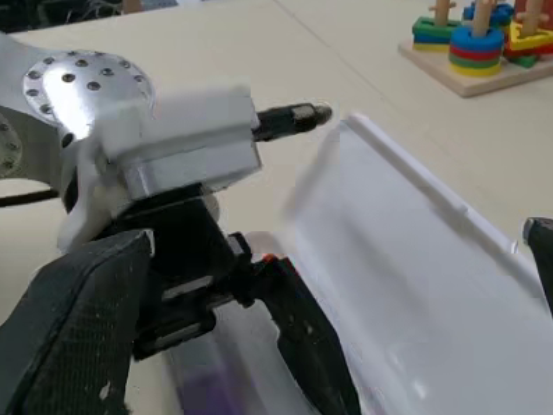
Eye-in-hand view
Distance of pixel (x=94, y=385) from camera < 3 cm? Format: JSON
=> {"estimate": false}
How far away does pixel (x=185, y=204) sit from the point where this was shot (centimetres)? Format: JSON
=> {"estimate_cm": 19.3}
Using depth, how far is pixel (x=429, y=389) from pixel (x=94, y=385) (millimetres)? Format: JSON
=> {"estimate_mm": 207}
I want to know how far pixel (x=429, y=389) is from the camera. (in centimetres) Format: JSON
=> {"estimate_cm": 25.1}
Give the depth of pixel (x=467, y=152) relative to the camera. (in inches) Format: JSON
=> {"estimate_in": 17.0}
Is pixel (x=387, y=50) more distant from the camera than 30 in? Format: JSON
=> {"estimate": false}
